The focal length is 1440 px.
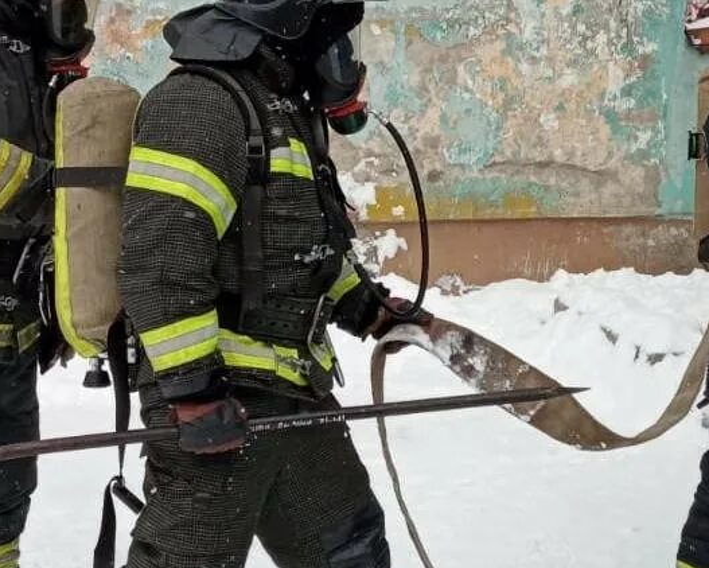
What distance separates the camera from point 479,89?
7671mm

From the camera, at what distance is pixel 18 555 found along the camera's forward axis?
13.3ft

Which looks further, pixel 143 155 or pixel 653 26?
pixel 653 26

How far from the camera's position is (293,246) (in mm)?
3107

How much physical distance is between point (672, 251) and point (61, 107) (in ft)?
18.9

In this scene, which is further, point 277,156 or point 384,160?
point 384,160

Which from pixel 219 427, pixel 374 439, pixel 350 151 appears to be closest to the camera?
pixel 219 427

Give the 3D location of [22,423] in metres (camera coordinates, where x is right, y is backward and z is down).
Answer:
(-0.88, -3.92, 0.37)

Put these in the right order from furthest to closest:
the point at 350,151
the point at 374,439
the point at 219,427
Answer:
the point at 350,151 → the point at 374,439 → the point at 219,427

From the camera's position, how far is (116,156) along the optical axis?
309 centimetres

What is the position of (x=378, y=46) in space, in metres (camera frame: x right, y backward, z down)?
(0.13, -7.42, -1.23)

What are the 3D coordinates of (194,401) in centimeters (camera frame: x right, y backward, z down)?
(-32, -295, 24)

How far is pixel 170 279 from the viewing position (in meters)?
2.90

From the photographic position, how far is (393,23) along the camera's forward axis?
7417 millimetres

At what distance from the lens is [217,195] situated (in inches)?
116

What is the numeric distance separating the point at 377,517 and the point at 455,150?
4472mm

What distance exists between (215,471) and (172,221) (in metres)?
0.56

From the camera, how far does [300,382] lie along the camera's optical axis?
3189 millimetres

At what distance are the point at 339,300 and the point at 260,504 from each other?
0.57 metres

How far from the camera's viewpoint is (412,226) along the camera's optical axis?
24.7 feet

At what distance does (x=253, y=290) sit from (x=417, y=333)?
54 cm

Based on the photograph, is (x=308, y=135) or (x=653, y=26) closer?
(x=308, y=135)

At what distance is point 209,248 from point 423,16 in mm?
4775
